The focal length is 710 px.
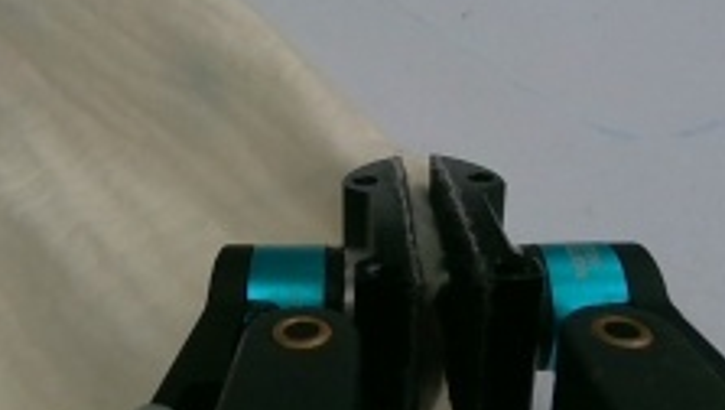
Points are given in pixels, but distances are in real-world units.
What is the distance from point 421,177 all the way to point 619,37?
0.405 ft

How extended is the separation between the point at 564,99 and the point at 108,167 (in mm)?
118

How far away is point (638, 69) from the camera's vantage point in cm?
20.0

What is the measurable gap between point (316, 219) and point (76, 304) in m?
0.045

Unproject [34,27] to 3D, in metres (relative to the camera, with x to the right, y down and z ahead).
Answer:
(-0.078, -0.042, 0.164)

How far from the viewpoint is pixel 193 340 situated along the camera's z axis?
0.076 metres

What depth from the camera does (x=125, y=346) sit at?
118mm

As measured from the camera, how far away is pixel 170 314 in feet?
0.398

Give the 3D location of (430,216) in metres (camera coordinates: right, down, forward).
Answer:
(0.010, 0.002, 0.102)

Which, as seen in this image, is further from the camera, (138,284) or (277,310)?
(138,284)

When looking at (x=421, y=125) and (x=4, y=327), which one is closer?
(x=4, y=327)

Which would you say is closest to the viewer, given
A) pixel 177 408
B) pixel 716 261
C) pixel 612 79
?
pixel 177 408

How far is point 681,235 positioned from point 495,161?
4.6cm

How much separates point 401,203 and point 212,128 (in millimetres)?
56

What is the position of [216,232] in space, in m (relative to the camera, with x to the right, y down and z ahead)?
(-0.028, 0.005, 0.134)

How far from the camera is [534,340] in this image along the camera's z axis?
0.259 feet

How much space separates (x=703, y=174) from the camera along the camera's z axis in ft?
0.581

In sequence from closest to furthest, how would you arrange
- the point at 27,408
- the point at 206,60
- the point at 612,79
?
the point at 27,408 < the point at 206,60 < the point at 612,79

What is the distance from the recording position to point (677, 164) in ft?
0.586

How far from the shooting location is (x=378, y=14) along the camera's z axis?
0.208 metres

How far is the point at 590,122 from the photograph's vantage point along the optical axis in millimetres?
186
